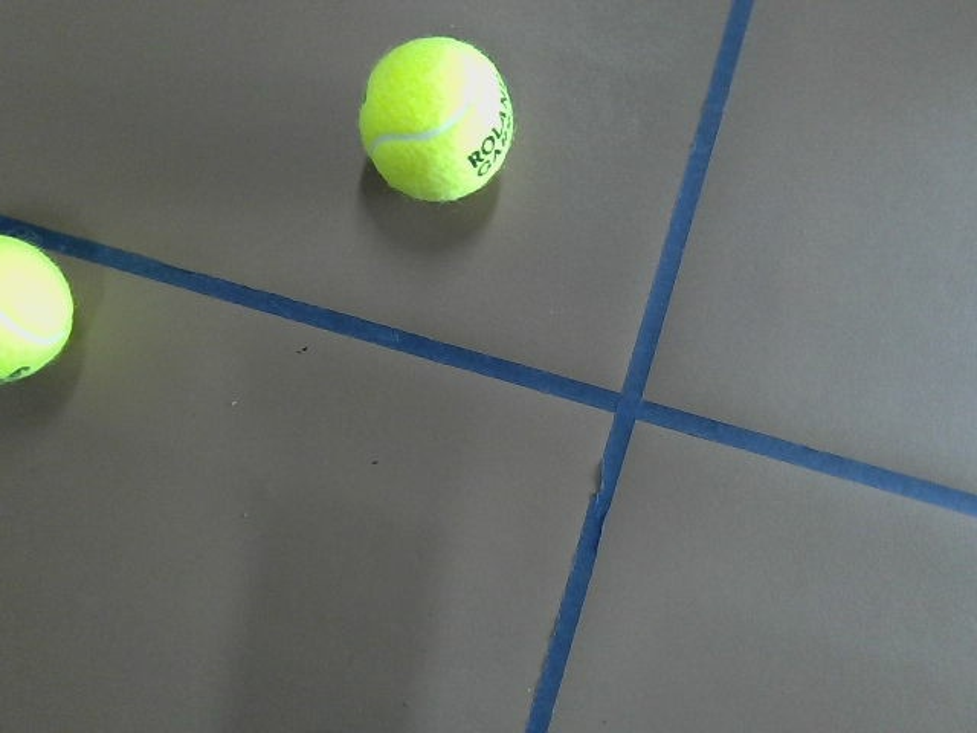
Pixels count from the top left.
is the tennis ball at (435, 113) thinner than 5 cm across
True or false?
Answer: False
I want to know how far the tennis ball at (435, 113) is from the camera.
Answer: I'd estimate 28.5 cm.
